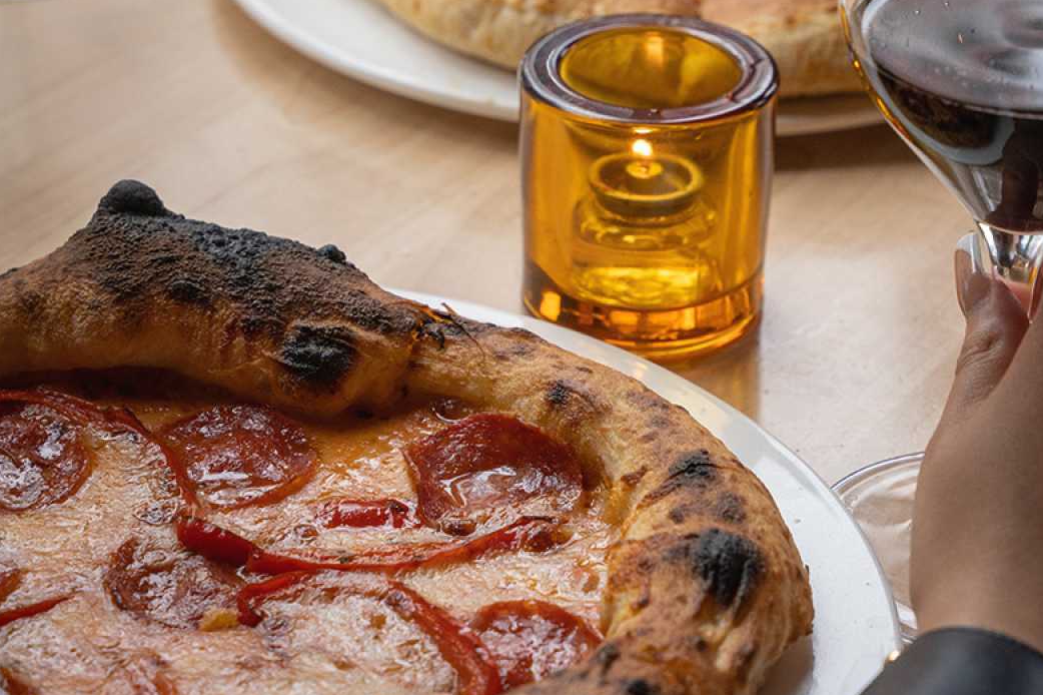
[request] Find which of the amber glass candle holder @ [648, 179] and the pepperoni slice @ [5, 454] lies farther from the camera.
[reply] The amber glass candle holder is further away.
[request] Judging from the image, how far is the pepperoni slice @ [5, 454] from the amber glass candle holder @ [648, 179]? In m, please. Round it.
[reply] My estimate is 0.20 metres.
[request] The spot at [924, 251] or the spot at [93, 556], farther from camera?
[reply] My answer is the spot at [924, 251].
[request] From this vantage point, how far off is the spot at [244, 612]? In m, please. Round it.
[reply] It's roughly 0.70 metres from the lens.
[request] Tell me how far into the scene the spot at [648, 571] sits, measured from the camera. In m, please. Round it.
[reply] About 0.71 metres from the camera.
